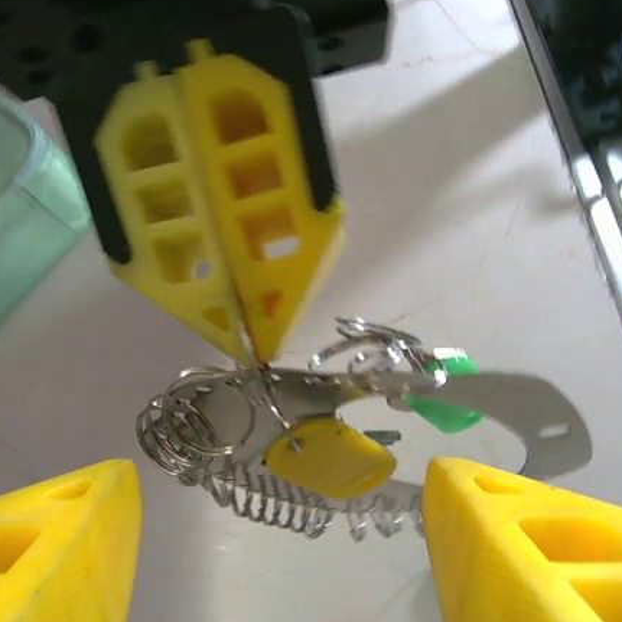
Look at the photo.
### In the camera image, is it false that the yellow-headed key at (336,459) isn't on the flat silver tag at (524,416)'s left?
Yes

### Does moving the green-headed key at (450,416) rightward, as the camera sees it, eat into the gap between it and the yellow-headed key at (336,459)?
No

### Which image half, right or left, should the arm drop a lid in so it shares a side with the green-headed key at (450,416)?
Right

